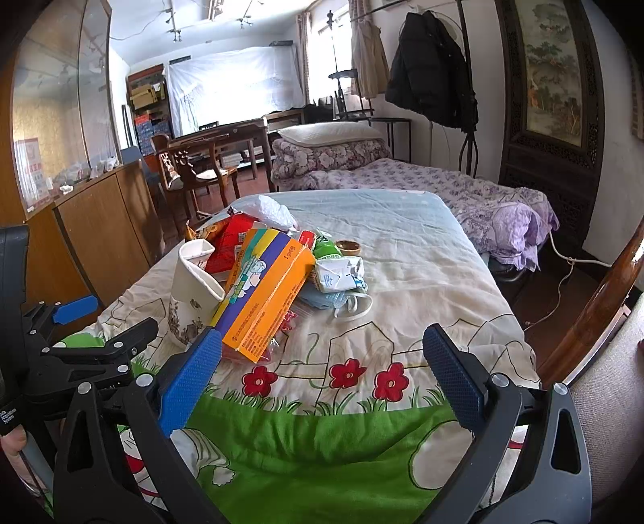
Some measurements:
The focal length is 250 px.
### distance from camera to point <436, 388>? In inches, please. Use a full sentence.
Point <436, 388> sits 5.7in from the camera.

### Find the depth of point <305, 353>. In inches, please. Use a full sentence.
The distance from the camera to point <305, 353> is 7.5in.

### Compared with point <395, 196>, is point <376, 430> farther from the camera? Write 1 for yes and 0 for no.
0

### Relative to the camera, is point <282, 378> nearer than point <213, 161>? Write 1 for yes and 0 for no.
1

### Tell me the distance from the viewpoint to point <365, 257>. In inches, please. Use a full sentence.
From the look of it, point <365, 257> is 11.8in from the camera.

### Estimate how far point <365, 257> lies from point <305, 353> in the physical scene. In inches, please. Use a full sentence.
Taking depth into account, point <305, 353> and point <365, 257> are 5.9in apart.

